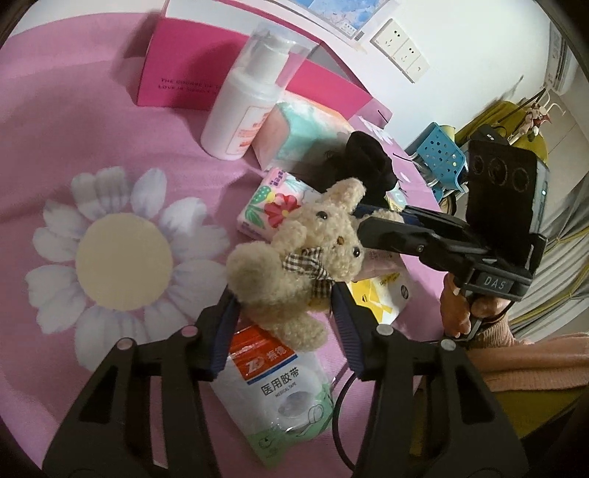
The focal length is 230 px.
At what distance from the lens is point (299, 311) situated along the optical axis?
11.2cm

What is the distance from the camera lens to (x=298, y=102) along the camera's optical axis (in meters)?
0.187

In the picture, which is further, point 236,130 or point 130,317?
point 236,130

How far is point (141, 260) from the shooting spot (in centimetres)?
11.0

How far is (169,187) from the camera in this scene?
0.141 m

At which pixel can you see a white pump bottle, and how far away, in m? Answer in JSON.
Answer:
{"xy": [242, 114], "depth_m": 0.147}

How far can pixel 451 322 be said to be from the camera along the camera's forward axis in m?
0.168

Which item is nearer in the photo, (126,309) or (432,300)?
(126,309)

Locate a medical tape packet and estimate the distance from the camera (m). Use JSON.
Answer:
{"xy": [279, 396], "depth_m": 0.100}

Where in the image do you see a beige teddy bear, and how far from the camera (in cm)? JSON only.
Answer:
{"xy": [302, 253], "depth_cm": 11.2}

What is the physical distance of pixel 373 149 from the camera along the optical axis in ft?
0.623

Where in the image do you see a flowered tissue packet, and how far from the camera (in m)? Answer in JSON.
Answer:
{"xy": [268, 205], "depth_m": 0.150}

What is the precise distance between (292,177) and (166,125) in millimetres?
122

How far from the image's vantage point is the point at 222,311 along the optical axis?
0.292 ft

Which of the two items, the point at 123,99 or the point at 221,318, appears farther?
the point at 123,99

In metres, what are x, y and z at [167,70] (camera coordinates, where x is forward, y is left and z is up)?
(0.138, 0.102, 0.138)

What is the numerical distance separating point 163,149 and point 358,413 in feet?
0.848

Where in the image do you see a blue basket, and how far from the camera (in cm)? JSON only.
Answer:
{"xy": [441, 154], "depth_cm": 74.0}

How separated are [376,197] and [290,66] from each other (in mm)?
142

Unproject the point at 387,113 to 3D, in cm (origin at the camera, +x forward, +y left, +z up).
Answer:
(58.3, -31.3, 36.2)

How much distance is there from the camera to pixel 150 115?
0.524ft
